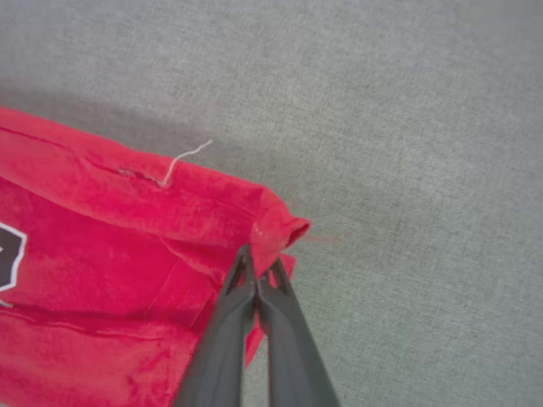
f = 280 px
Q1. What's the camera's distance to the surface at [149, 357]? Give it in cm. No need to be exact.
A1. 14 centimeters

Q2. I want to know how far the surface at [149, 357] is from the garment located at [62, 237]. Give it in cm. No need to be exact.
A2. 8 centimeters

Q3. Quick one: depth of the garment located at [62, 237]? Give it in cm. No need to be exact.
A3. 15 centimeters

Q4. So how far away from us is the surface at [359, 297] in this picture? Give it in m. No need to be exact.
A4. 0.17 meters

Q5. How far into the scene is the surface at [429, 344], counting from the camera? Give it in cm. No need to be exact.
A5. 17 centimeters

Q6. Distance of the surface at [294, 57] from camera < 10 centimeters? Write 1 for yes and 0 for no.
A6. 0

